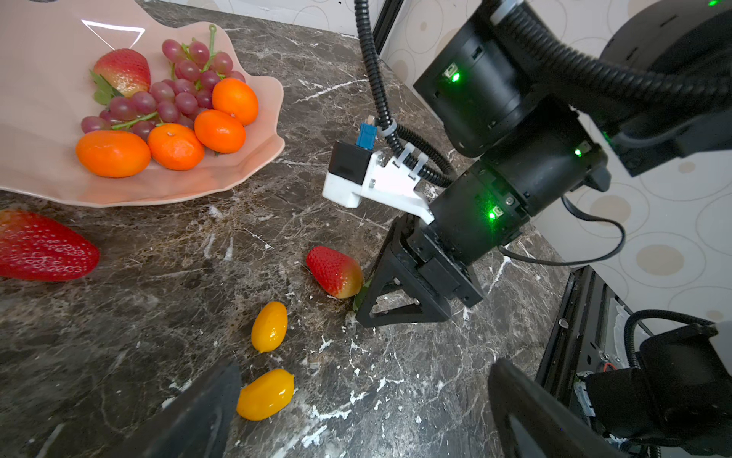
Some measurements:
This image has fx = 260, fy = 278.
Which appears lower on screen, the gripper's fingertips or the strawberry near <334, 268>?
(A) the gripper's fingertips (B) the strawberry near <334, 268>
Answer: (A) the gripper's fingertips
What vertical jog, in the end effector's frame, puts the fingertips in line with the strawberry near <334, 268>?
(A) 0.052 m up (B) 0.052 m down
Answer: (B) 0.052 m down
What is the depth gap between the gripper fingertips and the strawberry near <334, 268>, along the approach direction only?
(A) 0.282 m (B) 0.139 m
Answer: (B) 0.139 m
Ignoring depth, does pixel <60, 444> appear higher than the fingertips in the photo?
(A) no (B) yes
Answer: (A) no
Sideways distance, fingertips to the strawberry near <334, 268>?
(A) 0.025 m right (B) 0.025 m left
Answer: (B) 0.025 m left
